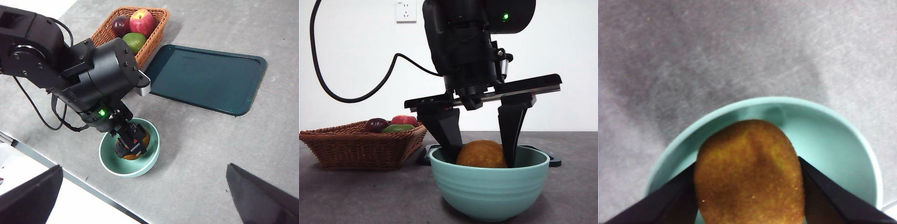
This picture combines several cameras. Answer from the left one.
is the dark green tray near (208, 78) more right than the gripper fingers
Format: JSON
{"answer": true}
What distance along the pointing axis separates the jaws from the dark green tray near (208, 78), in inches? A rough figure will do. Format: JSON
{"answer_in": 16}
